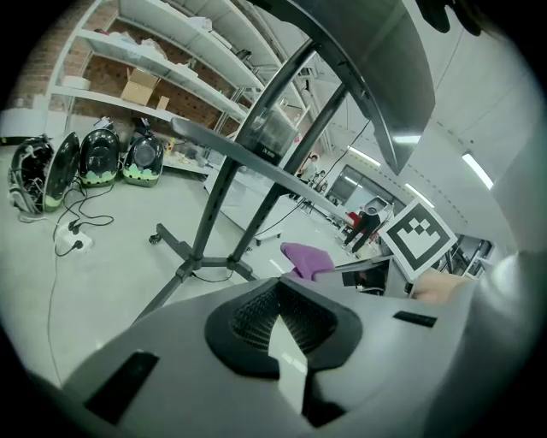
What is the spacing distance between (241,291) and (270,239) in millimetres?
1236

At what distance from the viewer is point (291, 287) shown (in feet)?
0.29

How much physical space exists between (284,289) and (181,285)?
0.63 meters

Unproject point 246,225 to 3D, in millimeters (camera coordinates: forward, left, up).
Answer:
(1081, 255, -87)

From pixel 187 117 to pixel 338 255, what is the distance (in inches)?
124.54

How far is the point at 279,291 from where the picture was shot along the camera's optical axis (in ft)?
0.33

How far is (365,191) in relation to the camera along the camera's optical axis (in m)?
4.98

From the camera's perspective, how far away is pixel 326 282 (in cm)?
16.8

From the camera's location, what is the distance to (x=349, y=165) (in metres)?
5.12

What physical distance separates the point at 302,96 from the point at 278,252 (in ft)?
11.65

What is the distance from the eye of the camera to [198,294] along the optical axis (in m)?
0.48

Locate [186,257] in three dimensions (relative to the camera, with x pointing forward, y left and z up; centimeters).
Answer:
(49.0, 39.8, -18.6)

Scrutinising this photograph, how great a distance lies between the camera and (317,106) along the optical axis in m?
2.64

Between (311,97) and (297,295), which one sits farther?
(311,97)

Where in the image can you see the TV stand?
(224,146)

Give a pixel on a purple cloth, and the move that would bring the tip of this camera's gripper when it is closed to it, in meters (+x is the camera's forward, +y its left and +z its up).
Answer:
(306, 256), offset (0.092, -0.041, -0.014)

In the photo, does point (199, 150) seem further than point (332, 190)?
No

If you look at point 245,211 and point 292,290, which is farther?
point 245,211

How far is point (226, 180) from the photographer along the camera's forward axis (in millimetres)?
377
